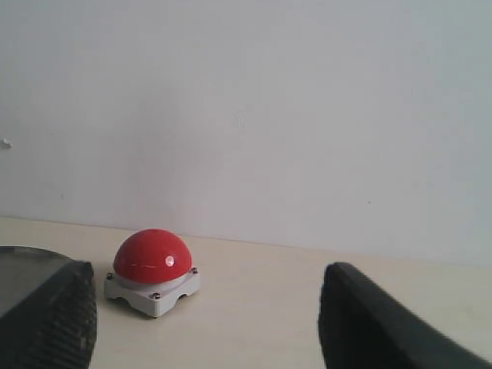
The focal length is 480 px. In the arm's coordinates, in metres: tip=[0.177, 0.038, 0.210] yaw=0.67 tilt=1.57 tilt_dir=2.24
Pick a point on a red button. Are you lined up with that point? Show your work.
Red button: pixel (152, 257)
Where the gripper would land if it went straight down: below the image
Error right in the image ≈ -0.056 m
Error up in the image ≈ 0.357 m
Image right, in the arm's axes = (cos(yaw), sin(yaw)) = (cos(0.67), sin(0.67)) = (0.784, 0.621)
Image up, in the arm's axes = (-sin(yaw), cos(yaw)) = (-0.621, 0.784)
Move = error right × image right + error up × image up = -0.056 × (0.784, 0.621) + 0.357 × (-0.621, 0.784) = (-0.266, 0.245) m
Target = tip + move = (0.177, 0.038) + (-0.266, 0.245) = (-0.089, 0.283) m
Length of the move = √((-0.266)² + 0.245²) = 0.362 m
Lined up (within 0.02 m)? 0.362 ≥ 0.02, so no
